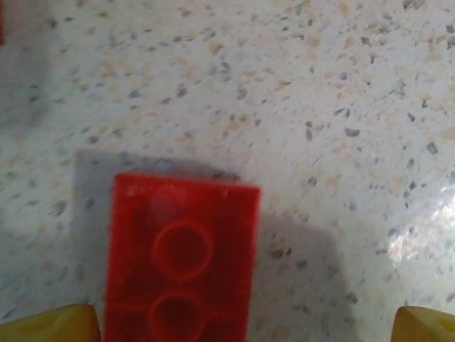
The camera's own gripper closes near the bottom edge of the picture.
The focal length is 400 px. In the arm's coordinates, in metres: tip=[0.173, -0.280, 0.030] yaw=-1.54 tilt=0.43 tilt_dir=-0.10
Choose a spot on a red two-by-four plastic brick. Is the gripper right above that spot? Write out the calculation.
Red two-by-four plastic brick: at (182, 233)
Where the gripper would land: (243, 328)
Offset right in the picture ≈ -0.013 m
Offset up in the picture ≈ 0.023 m
Picture right, in the arm's axes = (cos(yaw), sin(yaw)) = (cos(-1.54), sin(-1.54)) = (0.031, -1.000)
Picture up, in the arm's axes = (-sin(yaw), cos(yaw)) = (1.000, 0.031)
Move = offset right × picture right + offset up × picture up = -0.013 × (0.031, -1.000) + 0.023 × (1.000, 0.031) = (0.023, 0.014) m
Target = tip + move = (0.173, -0.280) + (0.023, 0.014) = (0.196, -0.266) m
Distance to move = √(0.023² + 0.014²) = 0.027 m
Lined up (within 0.02 m)? 0.027 ≥ 0.02, so no
